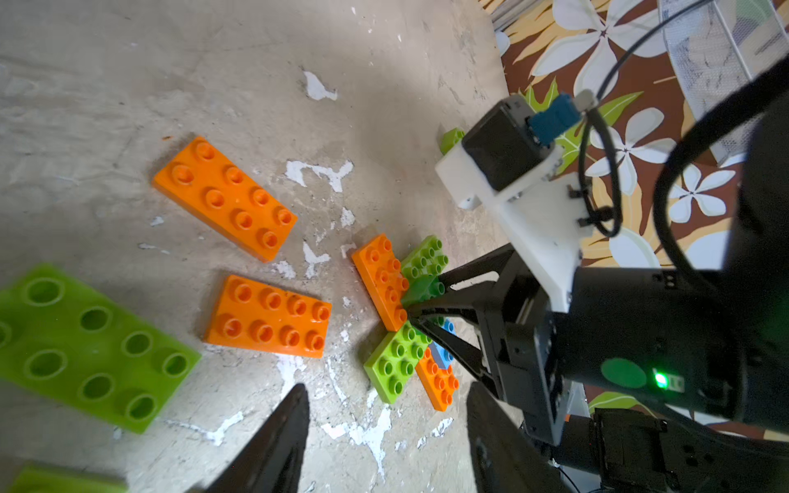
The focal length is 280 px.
The straight-line distance between the gripper tips and the pinwheel at (395, 358) is 4.2 inches.
